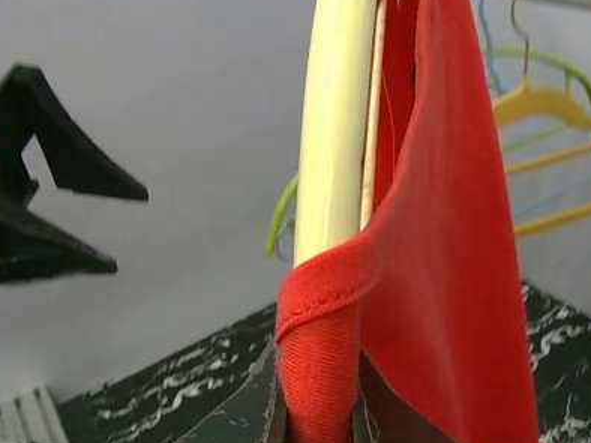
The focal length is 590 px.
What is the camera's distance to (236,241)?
3.363 ft

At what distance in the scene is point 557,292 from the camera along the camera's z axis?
931 millimetres

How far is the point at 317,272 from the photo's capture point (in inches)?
3.77

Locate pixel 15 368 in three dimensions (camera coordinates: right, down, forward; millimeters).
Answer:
(-428, 226, 902)

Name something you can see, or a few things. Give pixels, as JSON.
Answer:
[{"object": "hanger", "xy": [338, 89]}]

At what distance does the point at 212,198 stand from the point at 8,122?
1.832 ft

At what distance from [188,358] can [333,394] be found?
0.890 metres

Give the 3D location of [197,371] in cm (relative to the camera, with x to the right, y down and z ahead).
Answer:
(-15.4, 23.6, 91.4)

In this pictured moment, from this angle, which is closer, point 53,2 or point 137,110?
point 53,2

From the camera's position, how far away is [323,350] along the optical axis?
9.3cm

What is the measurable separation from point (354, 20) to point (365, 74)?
0.011m

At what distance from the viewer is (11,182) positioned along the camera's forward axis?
42.6 cm

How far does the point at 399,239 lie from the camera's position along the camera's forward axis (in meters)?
0.128

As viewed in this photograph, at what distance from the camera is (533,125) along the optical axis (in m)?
0.843

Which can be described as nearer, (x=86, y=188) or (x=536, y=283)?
(x=86, y=188)

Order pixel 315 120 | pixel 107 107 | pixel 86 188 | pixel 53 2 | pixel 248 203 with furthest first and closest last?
pixel 248 203 → pixel 107 107 → pixel 53 2 → pixel 86 188 → pixel 315 120

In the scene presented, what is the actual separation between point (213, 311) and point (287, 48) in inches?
17.89

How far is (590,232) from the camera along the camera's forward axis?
2.727 ft
